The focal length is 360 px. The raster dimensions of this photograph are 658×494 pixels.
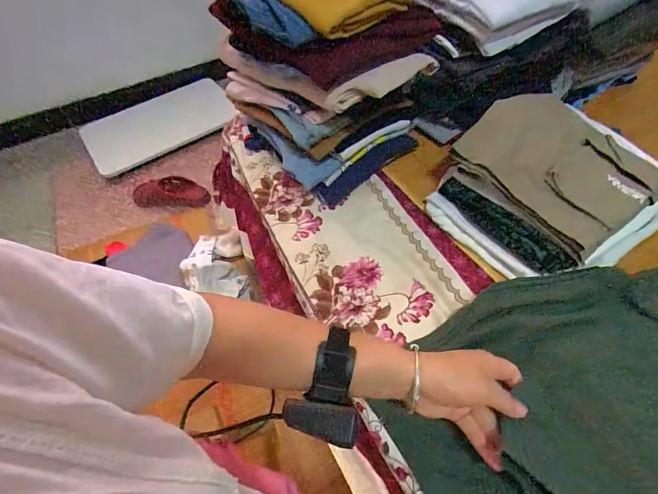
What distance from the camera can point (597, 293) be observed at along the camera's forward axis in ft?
1.418

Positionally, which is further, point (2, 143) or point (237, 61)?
point (2, 143)

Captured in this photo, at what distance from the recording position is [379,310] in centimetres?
49.6

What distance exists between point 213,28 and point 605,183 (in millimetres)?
626

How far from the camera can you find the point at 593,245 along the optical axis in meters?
0.417

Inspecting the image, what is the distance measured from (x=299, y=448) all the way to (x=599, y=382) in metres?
0.572

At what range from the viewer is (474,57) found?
582mm

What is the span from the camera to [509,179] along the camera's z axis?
1.590 feet

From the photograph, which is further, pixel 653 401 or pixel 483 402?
pixel 653 401

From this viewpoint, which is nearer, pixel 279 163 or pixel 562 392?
pixel 562 392

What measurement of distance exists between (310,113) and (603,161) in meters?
0.410

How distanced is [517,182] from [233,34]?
19.06 inches

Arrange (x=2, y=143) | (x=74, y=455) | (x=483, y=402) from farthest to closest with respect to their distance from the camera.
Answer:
(x=2, y=143) → (x=483, y=402) → (x=74, y=455)

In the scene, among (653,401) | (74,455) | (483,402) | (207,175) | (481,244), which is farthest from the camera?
(207,175)

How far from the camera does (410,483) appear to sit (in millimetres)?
384

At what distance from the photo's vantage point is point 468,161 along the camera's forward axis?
1.690 ft

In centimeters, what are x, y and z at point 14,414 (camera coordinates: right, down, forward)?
(-13.6, 7.3, 17.2)

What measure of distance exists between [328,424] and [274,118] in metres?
0.462

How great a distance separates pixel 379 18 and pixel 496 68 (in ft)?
0.820

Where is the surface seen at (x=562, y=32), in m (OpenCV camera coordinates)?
(0.395, -0.362, 0.579)

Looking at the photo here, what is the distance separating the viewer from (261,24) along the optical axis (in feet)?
1.641

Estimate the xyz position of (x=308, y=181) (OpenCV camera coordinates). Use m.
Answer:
(-0.031, -0.109, 0.604)

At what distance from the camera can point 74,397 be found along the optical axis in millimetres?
195
